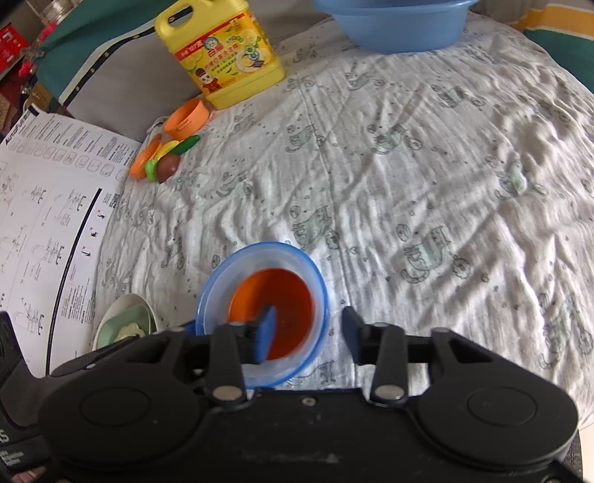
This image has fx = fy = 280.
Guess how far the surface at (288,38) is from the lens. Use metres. Somewhere near 0.436 m.
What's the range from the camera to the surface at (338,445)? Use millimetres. It's about 42 mm away.
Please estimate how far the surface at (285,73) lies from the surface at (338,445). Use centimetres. Roughly 50.8 cm in a straight line.
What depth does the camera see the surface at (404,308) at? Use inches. Maybe 7.2 in.
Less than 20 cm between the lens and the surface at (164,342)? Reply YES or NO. YES
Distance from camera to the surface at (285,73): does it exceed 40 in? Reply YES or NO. NO
